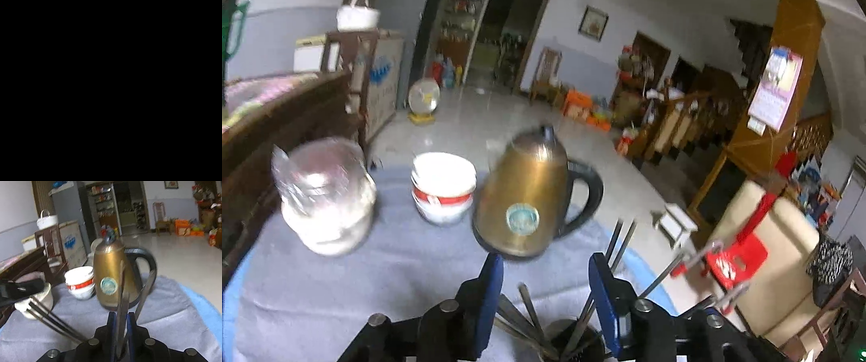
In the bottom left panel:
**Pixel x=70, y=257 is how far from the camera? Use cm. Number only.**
205.7

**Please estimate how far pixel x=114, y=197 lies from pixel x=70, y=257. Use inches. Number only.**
125.5

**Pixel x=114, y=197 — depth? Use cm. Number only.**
412.1

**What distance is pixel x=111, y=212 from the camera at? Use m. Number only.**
4.353

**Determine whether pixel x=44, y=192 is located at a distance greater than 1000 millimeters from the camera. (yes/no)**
Yes.

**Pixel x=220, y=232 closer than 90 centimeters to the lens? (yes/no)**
No.

